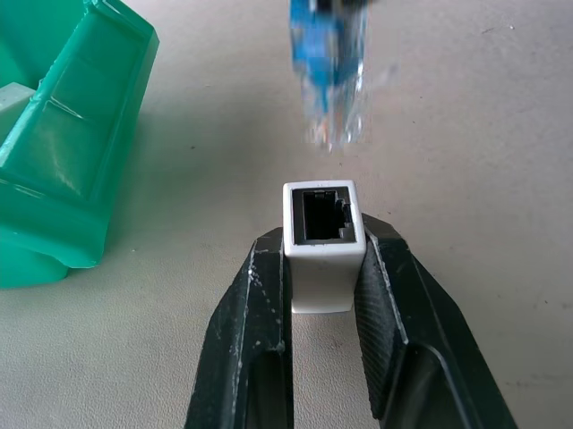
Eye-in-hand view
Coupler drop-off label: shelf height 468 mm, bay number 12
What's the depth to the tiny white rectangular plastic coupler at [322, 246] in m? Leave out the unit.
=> 0.077
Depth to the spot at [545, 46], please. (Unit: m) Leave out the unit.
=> 0.176
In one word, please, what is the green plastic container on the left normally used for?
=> Storage
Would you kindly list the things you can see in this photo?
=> Green bin, white coupler, blue and clear connector, black gripper fingers, grey surface
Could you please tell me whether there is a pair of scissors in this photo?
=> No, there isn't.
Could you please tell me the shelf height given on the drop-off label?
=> 468 mm
